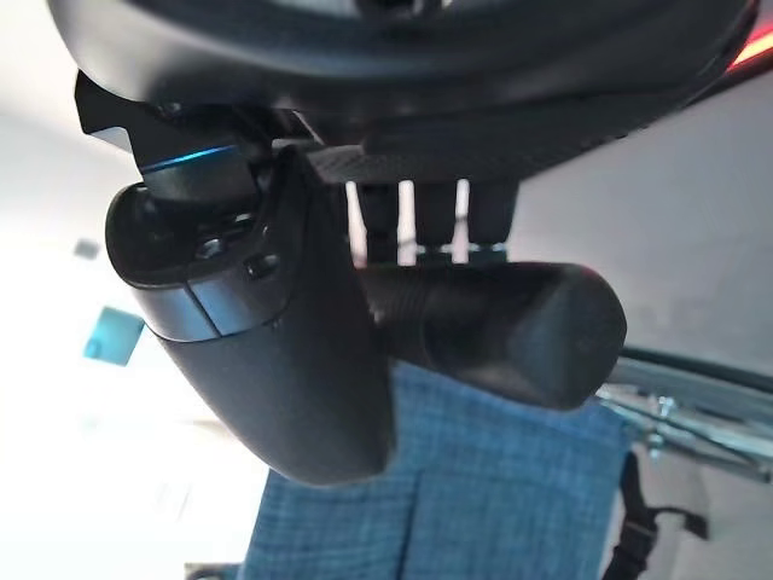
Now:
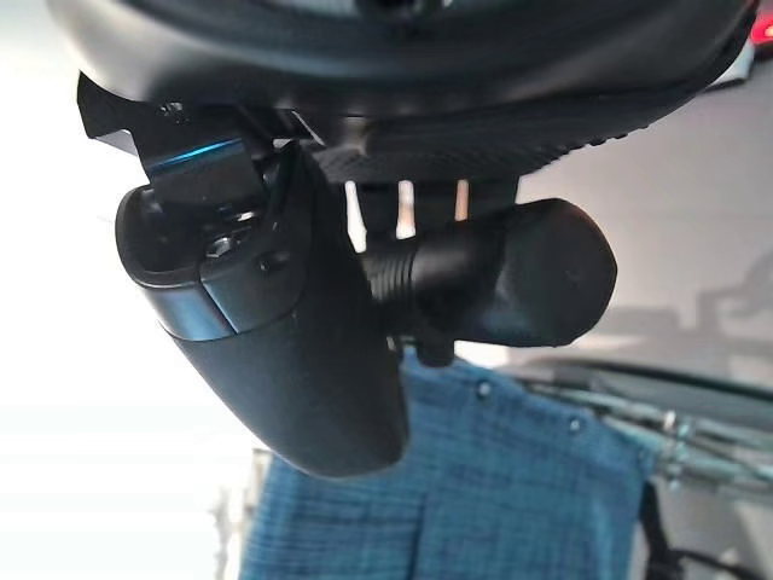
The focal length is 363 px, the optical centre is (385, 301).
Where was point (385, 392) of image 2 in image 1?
on the gripper
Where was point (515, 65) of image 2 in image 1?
on the gripper
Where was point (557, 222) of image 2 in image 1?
on the gripper
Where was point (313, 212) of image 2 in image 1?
on the gripper
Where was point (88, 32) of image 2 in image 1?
on the gripper
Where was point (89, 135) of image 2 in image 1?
on the gripper
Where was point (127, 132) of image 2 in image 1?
on the gripper
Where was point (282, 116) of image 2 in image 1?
on the gripper
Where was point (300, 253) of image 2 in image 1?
on the gripper
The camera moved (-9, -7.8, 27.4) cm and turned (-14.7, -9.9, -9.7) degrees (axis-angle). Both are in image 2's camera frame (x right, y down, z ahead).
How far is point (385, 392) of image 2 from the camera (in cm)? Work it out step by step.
Same point in image 1: it moves with the camera, so can't triangulate
Estimated depth ≈ 8.9 cm
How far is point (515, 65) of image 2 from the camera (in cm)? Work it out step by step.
Same point in image 1: it moves with the camera, so can't triangulate
Estimated depth ≈ 4.5 cm
